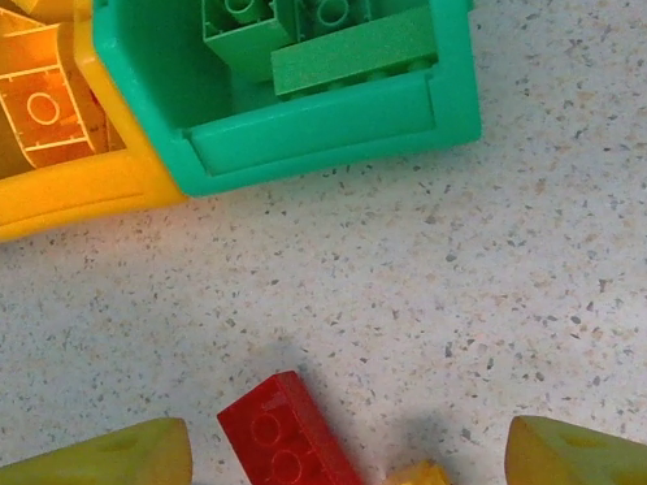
**Tell me the distance from the viewpoint to the studs-up red brick at (292, 464).**
0.192 m

**how far away is the point at (305, 355) from the camera in this shot**
0.218 m

**Verify: the point at (90, 256) has smaller depth from the camera than the point at (386, 241).**
nope

**Judging from the image, how far is the studs-up red brick at (292, 464) from the point at (482, 13)?**
0.197 m

**The point at (596, 40) is how far from the camera?**
0.192 m

**Determine whether the point at (482, 13) is positioned at a distance of less than 0.1 m from the camera.**
nope

**How far does the point at (461, 467) lie from the point of view of this shot?**
0.189 m

**What's the distance from my viewpoint to the point at (464, 310)?**
0.197 m

